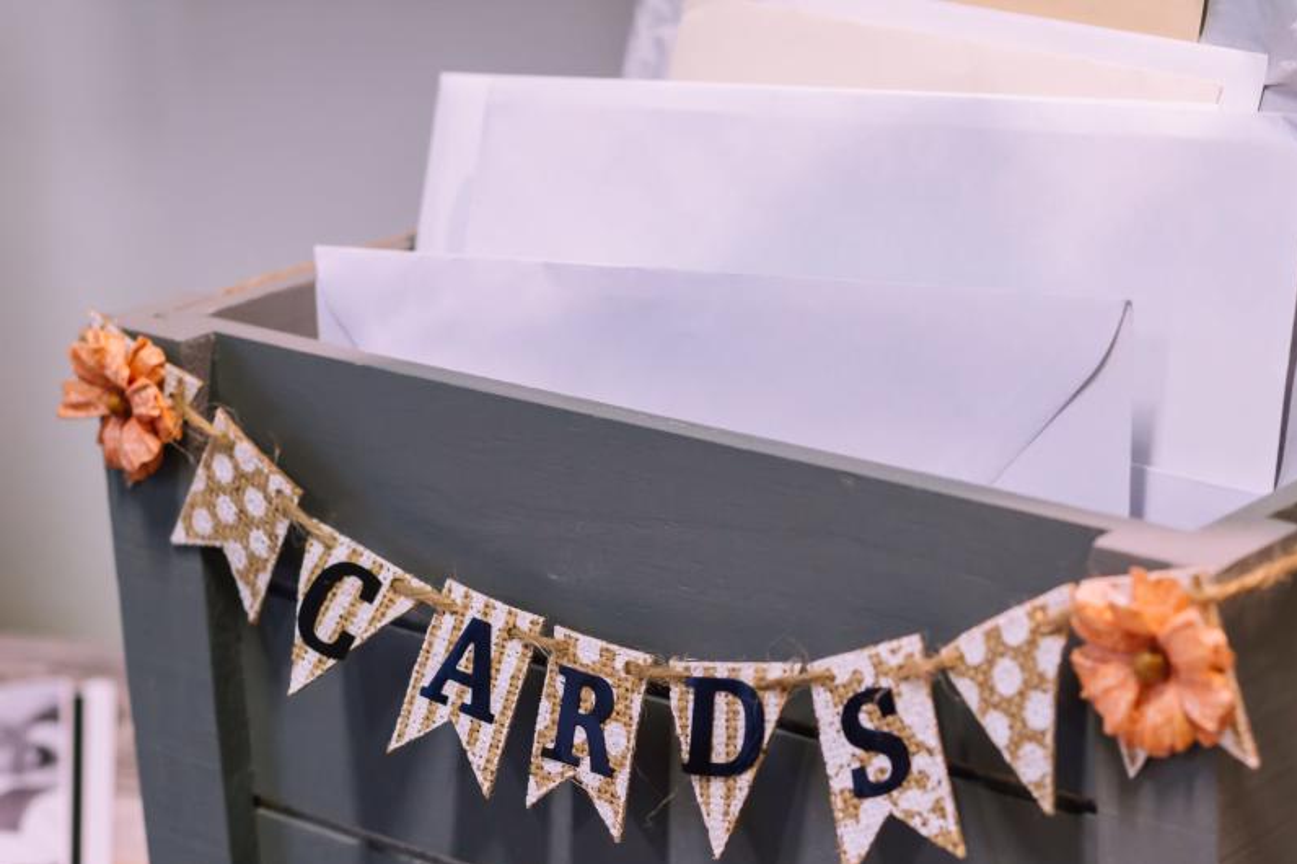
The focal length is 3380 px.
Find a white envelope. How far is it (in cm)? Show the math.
Pixel: (944, 222)
Opposite edges: (474, 105), (1296, 300)
Apparent span = sqrt((1296 - 474)^2 + (300 - 105)^2) = 845 px
Physical span: about 18.9 cm
Depth = focal length * physical span / apparent span = 3380 * 18.9 / 845 = 75.6 cm
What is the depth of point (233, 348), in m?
0.767
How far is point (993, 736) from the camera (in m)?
0.660
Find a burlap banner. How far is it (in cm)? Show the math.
Pixel: (711, 700)
Opposite edges: (72, 414), (1258, 757)
Apparent span = sqrt((1258 - 72)^2 + (757 - 414)^2) = 1235 px
Physical span: about 25.6 cm
Depth = focal length * physical span / apparent span = 3380 * 25.6 / 1235 = 70.1 cm
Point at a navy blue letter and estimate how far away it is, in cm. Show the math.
Pixel: (875, 742)
Opposite edges: (867, 688), (883, 793)
Apparent span = sqrt((883 - 867)^2 + (793 - 688)^2) = 106 px
Physical span: about 2.1 cm
Depth = focal length * physical span / apparent span = 3380 * 2.1 / 106 = 67.0 cm
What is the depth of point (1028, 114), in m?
0.753
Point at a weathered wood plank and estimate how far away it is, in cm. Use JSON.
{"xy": [188, 747], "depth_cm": 80.8}
